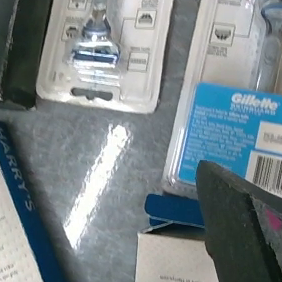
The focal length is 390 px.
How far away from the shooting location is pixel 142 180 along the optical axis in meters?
0.300

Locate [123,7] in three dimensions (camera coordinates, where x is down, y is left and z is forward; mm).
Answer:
(-108, 14, 312)

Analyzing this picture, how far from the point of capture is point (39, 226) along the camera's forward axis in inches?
11.83

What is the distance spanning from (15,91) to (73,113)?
0.166 ft

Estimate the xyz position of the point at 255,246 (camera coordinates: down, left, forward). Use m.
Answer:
(0.026, -0.028, 0.104)

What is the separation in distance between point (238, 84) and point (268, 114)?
1.46 inches

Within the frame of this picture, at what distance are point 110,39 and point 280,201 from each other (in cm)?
22.6

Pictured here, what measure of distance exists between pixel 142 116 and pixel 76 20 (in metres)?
0.101

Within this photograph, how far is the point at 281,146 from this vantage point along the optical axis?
0.262 metres

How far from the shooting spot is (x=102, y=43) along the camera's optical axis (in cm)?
30.4

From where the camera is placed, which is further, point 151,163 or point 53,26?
point 53,26

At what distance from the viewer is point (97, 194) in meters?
0.306

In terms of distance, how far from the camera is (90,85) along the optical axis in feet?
1.023

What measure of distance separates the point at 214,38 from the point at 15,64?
0.496 feet

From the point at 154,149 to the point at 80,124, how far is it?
0.063m

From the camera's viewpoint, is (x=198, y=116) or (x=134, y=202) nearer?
(x=198, y=116)

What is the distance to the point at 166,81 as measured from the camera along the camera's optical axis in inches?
11.93

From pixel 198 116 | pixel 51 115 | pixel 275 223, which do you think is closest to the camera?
pixel 275 223

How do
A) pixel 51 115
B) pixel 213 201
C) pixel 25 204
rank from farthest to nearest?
pixel 51 115 → pixel 25 204 → pixel 213 201

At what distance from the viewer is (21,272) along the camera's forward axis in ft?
0.918

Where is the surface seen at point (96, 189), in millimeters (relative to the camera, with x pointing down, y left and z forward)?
(38, 35, 306)

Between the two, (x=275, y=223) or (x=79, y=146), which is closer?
(x=275, y=223)

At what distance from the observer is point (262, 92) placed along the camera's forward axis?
0.286 meters
